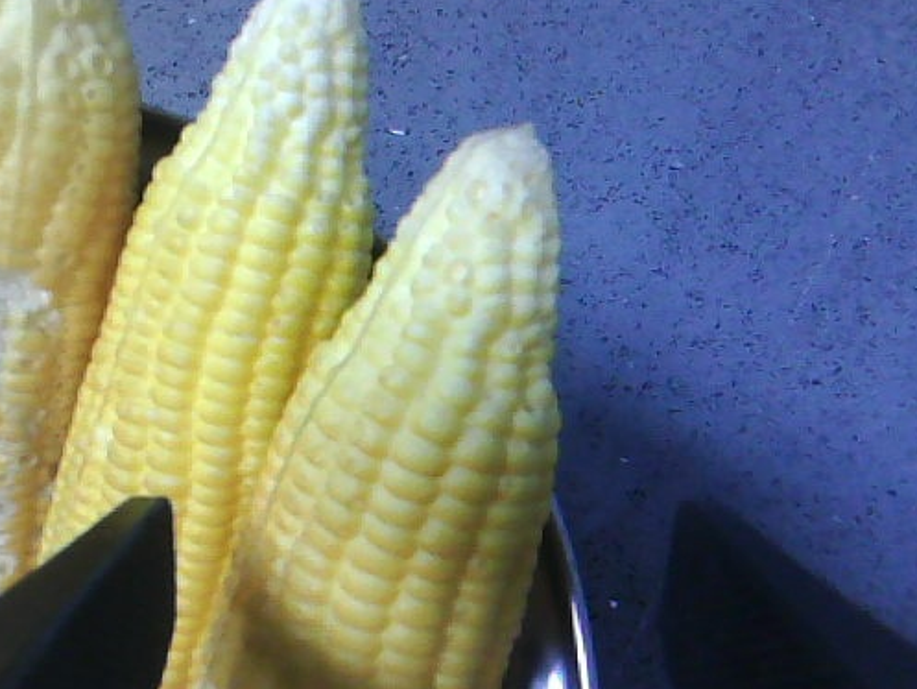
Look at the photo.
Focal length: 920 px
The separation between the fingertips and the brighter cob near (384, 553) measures 0.7 centimetres.
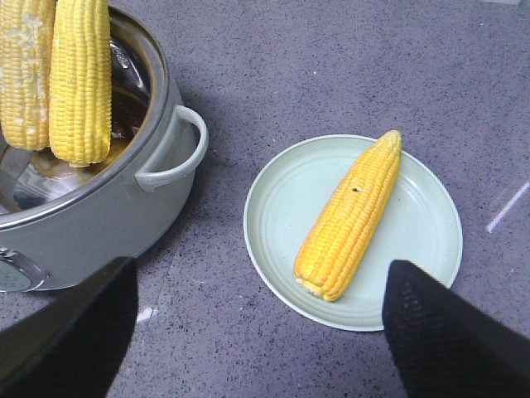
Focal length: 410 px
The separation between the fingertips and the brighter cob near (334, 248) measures 22.7 centimetres.
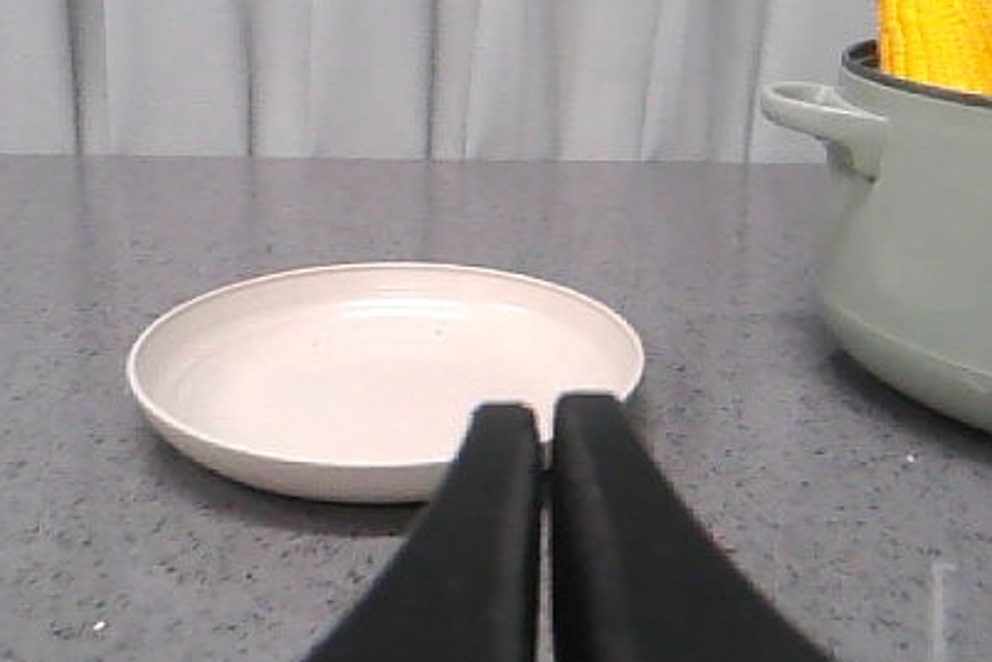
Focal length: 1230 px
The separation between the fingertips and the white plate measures 38.0 centimetres.
